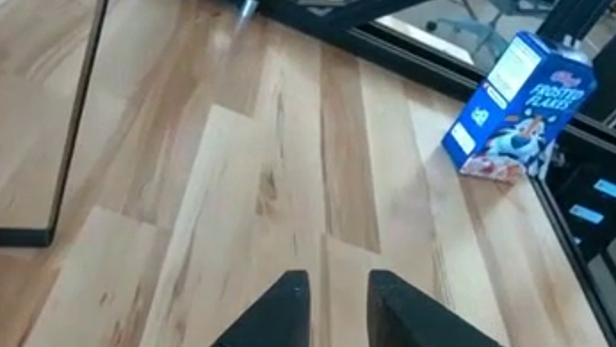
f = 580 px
Query: Please tell me the depth of the point at (x=130, y=148) as seen from the camera. Give it in cm.
Result: About 35.1cm.
Query: How far is it from the point at (x=8, y=301) over to the point at (x=410, y=177) in cm?
Result: About 31.9cm.
Query: Say the depth of the point at (x=401, y=328). Give it in cm.
Result: About 8.2cm.
Query: What's the distance between the point at (x=130, y=148) and the point at (x=6, y=148) in cm?
Result: About 7.0cm.
Query: Measured from the camera, is the point at (x=8, y=301) farther than the point at (x=340, y=346)? Reply YES or NO.
Result: NO.
Query: Depth of the point at (x=410, y=177) from the viewer in cm?
Result: About 47.3cm.
